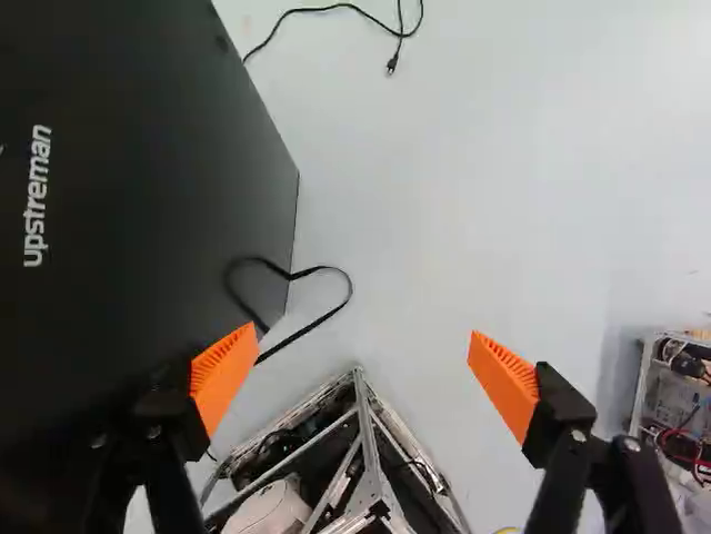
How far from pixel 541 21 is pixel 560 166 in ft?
1.641

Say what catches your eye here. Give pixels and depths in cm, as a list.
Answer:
- black strap (319,323): 91.3 cm

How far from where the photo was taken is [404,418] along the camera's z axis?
94.0cm

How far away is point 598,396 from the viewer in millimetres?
1022

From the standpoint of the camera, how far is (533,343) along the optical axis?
985mm

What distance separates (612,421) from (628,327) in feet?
1.250

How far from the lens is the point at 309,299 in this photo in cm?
90.2

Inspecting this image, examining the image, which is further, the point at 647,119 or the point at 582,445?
the point at 647,119

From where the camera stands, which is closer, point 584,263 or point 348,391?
point 348,391

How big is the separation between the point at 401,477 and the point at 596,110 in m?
1.340

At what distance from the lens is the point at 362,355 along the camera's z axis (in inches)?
36.57

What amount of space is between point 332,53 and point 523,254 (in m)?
0.937

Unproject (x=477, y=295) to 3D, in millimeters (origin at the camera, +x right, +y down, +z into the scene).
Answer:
(400, 58, 956)

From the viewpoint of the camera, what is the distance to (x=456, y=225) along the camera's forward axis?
93.3 cm

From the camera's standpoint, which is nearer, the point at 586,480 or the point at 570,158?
the point at 586,480

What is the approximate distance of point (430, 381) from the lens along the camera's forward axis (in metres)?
0.953

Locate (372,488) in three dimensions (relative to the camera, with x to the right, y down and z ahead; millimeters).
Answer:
(10, 305, 386)

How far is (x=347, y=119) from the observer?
0.871 m
